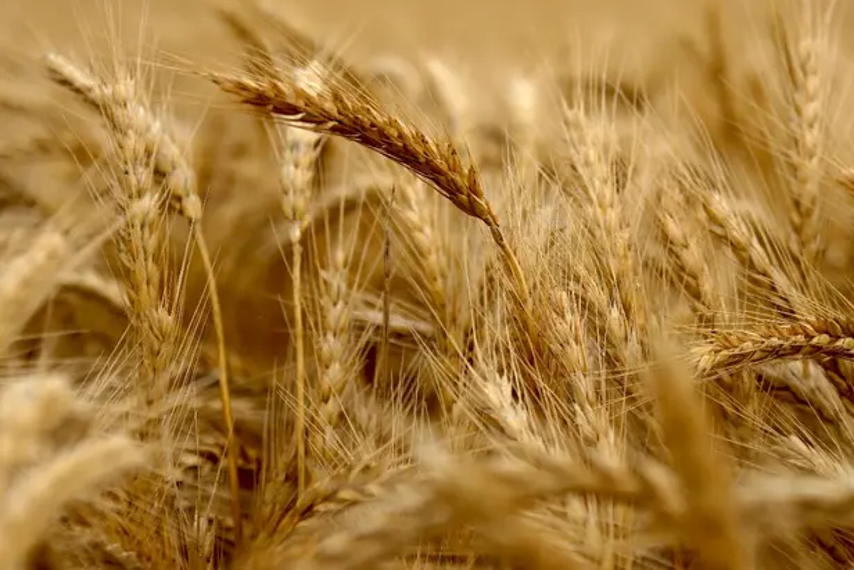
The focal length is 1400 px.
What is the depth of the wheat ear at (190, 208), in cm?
47.0
